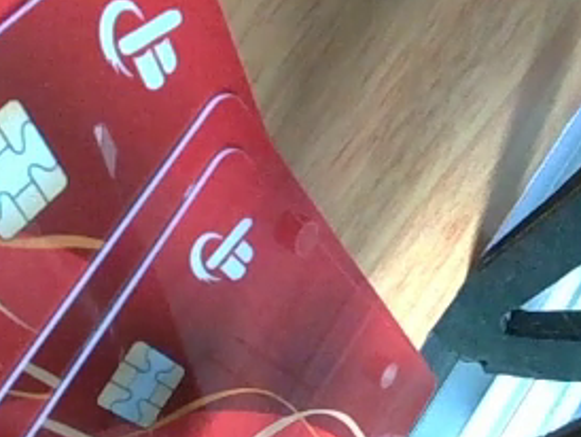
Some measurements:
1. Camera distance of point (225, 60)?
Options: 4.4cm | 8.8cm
8.8cm
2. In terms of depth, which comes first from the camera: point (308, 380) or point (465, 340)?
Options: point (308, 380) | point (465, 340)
point (308, 380)
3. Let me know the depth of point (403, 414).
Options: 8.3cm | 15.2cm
15.2cm
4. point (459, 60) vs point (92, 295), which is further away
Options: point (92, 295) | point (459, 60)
point (459, 60)
